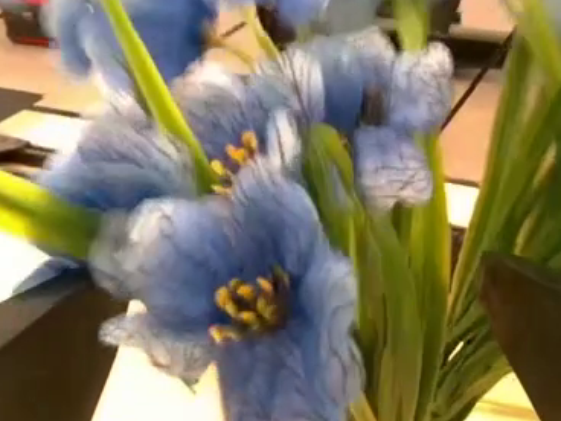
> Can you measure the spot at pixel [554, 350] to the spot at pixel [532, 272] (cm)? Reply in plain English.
Taking depth into account, the spot at pixel [554, 350] and the spot at pixel [532, 272] are 1.4 cm apart.
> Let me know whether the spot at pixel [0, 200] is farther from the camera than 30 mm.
yes
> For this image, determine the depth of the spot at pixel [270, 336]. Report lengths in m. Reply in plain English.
The distance between the lens and the spot at pixel [270, 336] is 0.082 m.
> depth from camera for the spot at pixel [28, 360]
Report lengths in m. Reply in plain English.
In this image, the depth of the spot at pixel [28, 360] is roughly 0.068 m.
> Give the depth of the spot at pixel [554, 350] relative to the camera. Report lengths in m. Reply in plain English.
From the viewpoint of this photo, the spot at pixel [554, 350] is 0.087 m away.
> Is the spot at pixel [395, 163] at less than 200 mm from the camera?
yes
